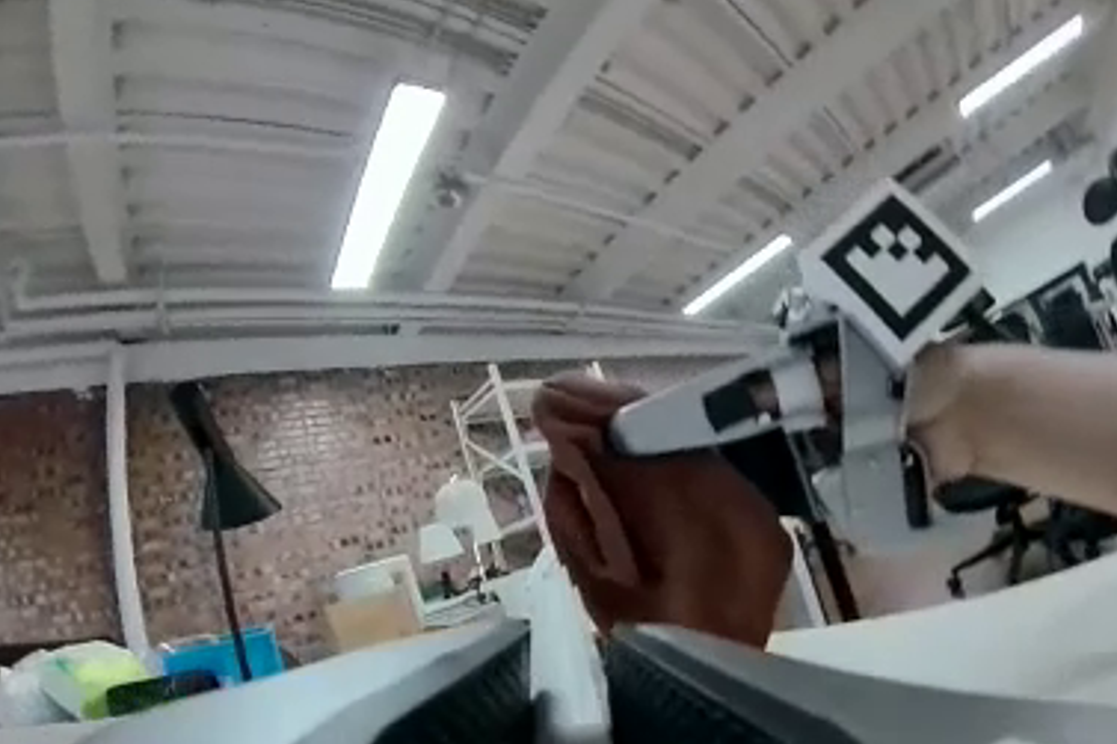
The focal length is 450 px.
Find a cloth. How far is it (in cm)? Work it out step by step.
Position in the image: (656, 537)
Opposite edges: (544, 499), (777, 519)
Size in pixels = √((777 − 544)² + (519 − 499)²) = 234 px
Actual size ≈ 11.5 cm
Distance = focal length × actual size / size in pixels = 450 × 11.5 / 234 = 22.1 cm
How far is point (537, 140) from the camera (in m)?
2.064
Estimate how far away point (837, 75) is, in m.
2.118
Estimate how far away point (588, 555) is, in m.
0.215
